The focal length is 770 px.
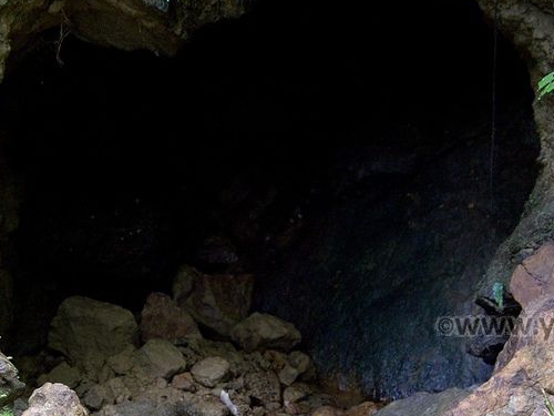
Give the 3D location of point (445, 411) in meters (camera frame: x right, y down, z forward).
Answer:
(0.91, 1.10, 4.20)

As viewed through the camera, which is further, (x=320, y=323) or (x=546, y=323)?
(x=320, y=323)

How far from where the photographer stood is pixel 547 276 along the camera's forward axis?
4142 mm

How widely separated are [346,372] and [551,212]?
1.95 metres

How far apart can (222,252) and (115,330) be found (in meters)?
1.33

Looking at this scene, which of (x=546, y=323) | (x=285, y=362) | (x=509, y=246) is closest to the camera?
(x=546, y=323)

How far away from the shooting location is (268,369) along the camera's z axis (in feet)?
18.3

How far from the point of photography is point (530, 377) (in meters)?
3.64

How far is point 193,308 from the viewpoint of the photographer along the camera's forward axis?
5921 mm

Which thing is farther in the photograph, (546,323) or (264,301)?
(264,301)

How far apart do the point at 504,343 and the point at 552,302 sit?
0.67 meters

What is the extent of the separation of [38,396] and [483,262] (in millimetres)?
3291

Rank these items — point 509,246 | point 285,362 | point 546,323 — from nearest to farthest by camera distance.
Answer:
point 546,323, point 509,246, point 285,362

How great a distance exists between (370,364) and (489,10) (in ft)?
8.15

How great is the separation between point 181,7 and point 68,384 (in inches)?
98.6

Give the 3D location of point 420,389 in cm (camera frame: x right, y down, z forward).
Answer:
(94, 120, 514)

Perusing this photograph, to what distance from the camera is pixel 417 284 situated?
5.59 meters

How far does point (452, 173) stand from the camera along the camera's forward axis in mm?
5880

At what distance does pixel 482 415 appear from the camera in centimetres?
358

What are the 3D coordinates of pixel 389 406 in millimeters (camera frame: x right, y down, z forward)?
(667, 1187, 4625)

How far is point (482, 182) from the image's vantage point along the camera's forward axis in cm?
572

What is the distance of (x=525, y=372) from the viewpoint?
12.1 ft
